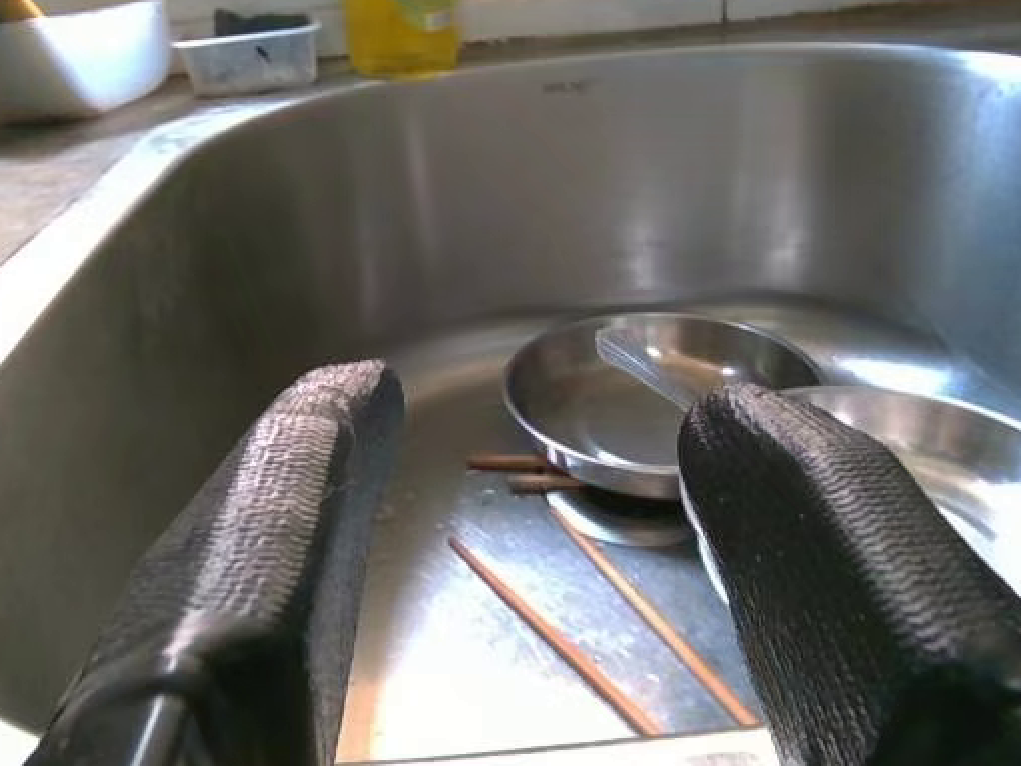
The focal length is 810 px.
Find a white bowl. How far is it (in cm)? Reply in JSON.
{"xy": [85, 63], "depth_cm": 43.4}
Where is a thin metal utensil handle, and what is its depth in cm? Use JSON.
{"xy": [623, 351], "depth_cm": 51.5}
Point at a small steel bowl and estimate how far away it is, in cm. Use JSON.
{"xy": [591, 421], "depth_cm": 47.6}
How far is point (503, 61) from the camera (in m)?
0.510
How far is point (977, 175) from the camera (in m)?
0.439
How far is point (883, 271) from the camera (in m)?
0.501
